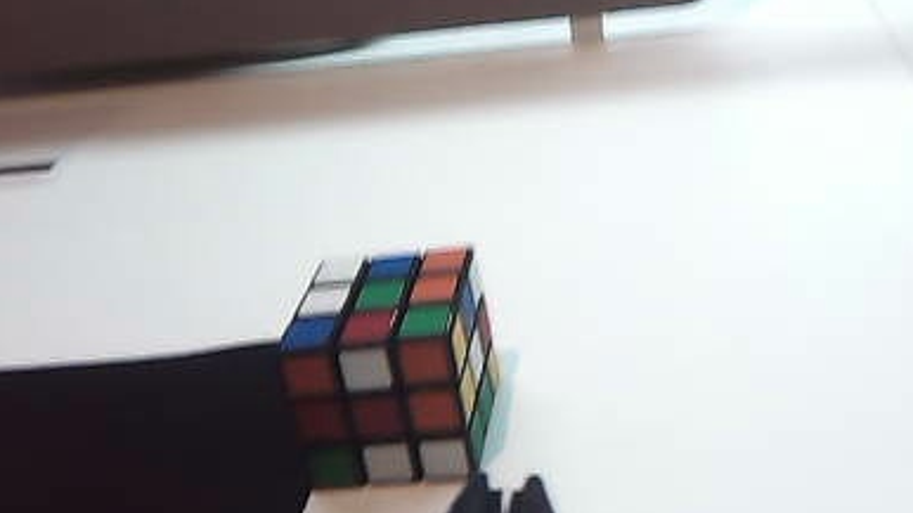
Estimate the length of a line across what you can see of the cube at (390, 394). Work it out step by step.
True size ≈ 7.6 cm
Edges: (378, 256), (399, 480)
Apparent size = √((399 - 378)² + (480 - 256)²) = 225 px
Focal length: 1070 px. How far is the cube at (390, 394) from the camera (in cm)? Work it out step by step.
Distance from the camera = focal length × true size / apparent size = 1070 × 7.6 / 225 = 36.1 cm
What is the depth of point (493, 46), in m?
0.764
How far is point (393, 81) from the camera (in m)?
0.721
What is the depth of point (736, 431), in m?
0.366
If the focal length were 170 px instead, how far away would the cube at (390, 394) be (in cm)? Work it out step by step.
Distance from the camera = focal length × true size / apparent size = 170 × 7.6 / 225 = 5.7 cm
